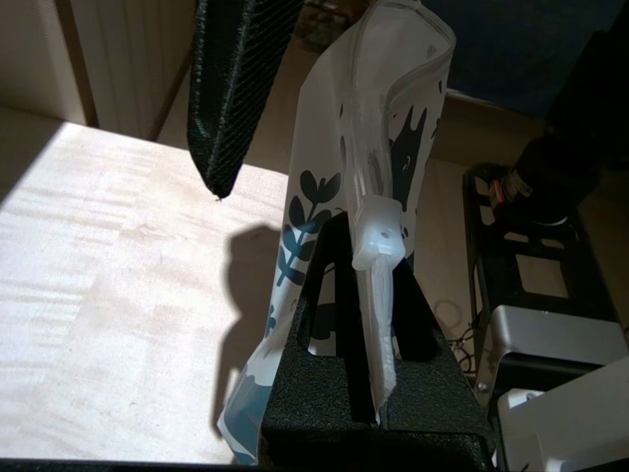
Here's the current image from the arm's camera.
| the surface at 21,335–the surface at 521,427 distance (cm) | 38.2 |
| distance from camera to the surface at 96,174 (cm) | 31.6 |
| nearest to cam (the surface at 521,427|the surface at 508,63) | surface at 521,427 |
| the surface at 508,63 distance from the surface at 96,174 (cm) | 142.6 |
